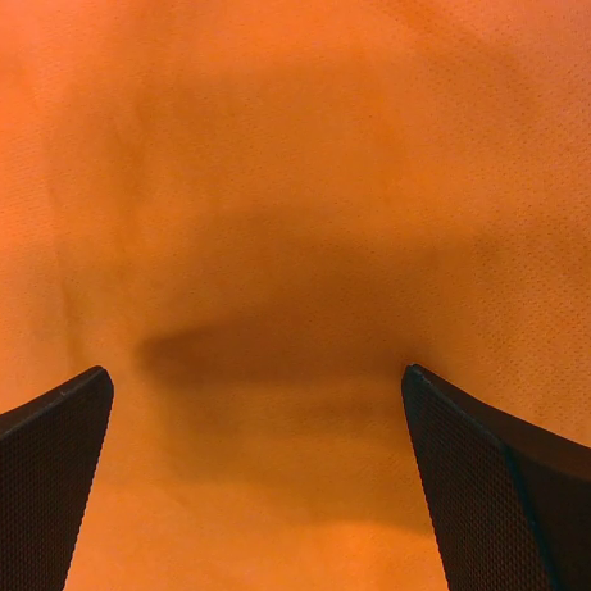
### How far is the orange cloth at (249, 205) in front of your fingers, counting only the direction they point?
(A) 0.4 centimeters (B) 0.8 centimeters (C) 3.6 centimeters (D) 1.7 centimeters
C

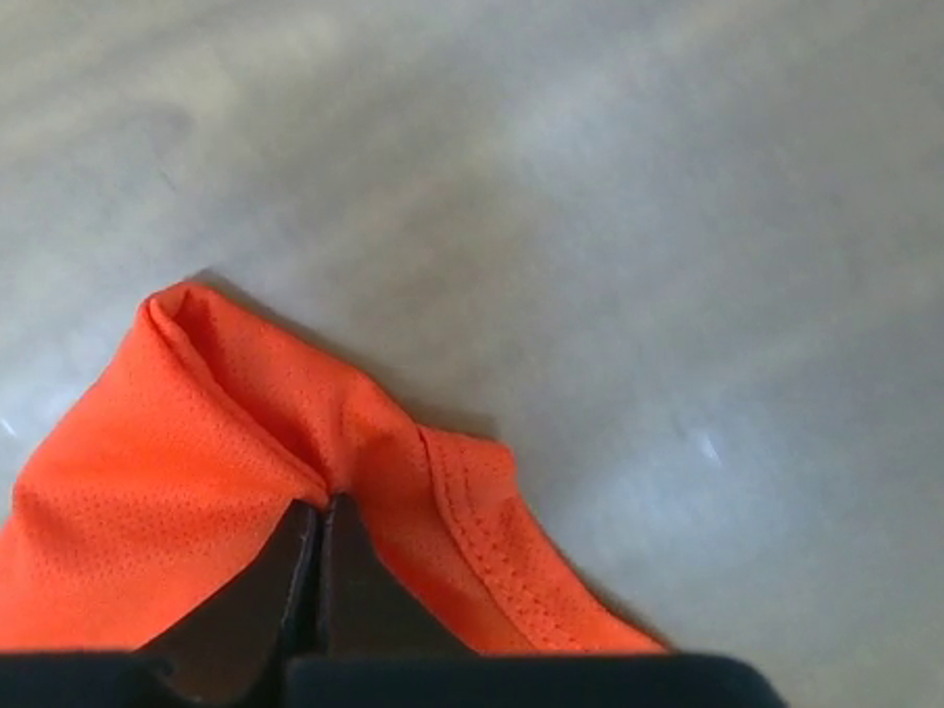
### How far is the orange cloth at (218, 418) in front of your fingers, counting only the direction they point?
0.9 centimeters

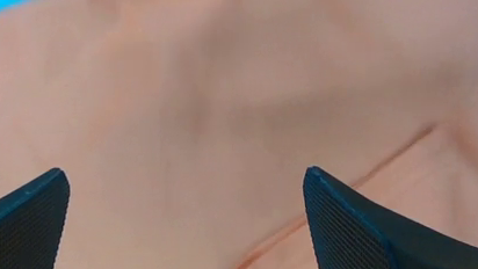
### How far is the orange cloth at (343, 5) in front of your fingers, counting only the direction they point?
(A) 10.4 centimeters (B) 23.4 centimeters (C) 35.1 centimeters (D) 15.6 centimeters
A

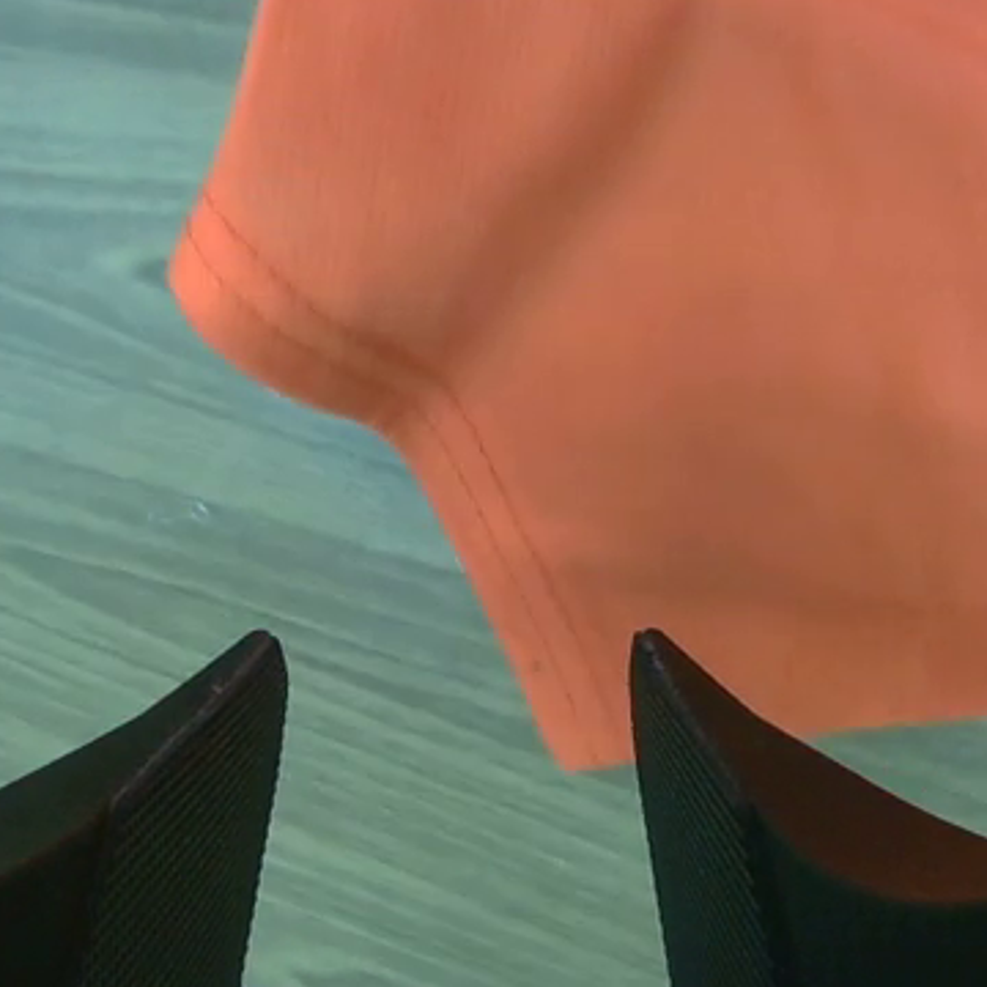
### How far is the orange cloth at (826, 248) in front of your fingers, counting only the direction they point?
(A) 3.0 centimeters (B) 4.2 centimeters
B

